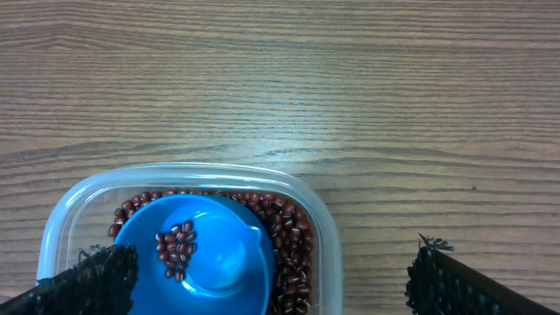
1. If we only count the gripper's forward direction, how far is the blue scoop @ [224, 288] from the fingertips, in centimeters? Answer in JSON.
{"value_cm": 5.6}
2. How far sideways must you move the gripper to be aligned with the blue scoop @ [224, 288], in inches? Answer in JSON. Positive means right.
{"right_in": -1.3}
